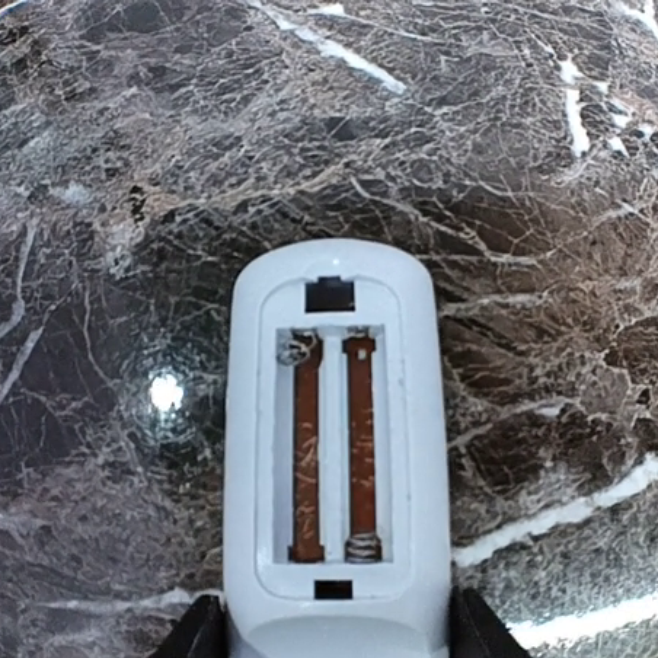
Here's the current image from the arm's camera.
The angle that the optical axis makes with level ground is 78°.
